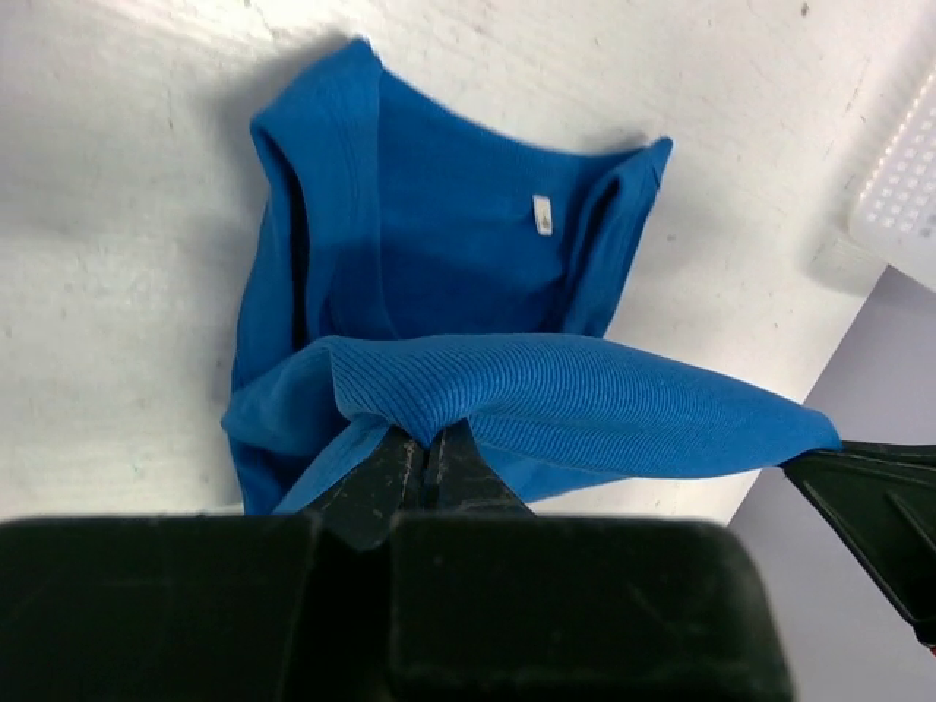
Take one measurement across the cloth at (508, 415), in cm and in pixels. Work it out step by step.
Actual span ≈ 21.3 cm
Edge pixels: (226, 428), (795, 403)
Span in the image = √((795 - 226)² + (428 - 403)²) = 570 px
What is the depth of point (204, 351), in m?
0.21
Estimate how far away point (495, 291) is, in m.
0.28
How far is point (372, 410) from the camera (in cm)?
12.6
